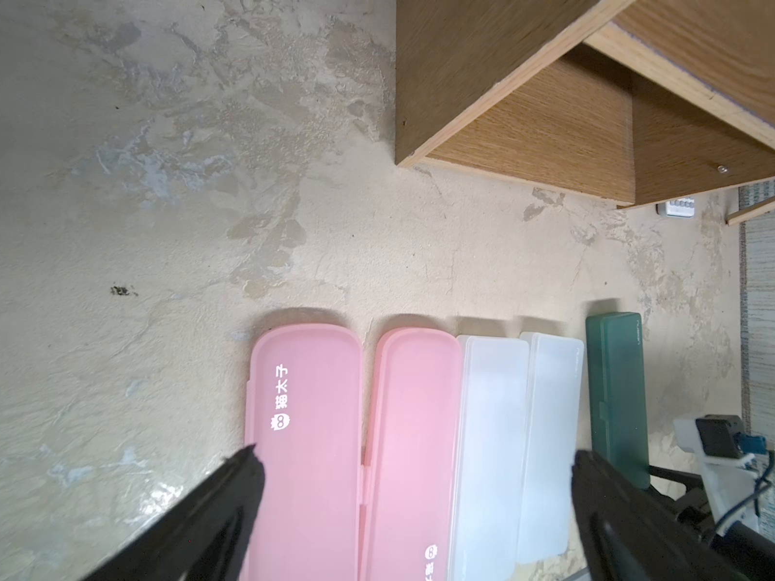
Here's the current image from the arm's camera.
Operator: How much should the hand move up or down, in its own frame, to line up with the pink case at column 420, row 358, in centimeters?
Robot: down by 8.2 centimeters
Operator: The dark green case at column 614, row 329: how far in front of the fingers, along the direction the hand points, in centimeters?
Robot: 24.5 centimeters
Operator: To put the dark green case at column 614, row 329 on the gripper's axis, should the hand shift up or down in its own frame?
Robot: down
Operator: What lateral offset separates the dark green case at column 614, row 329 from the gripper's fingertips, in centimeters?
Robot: right by 21.8 centimeters
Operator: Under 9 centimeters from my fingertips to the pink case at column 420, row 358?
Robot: no
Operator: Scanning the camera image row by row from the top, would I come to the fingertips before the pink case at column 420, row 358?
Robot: no
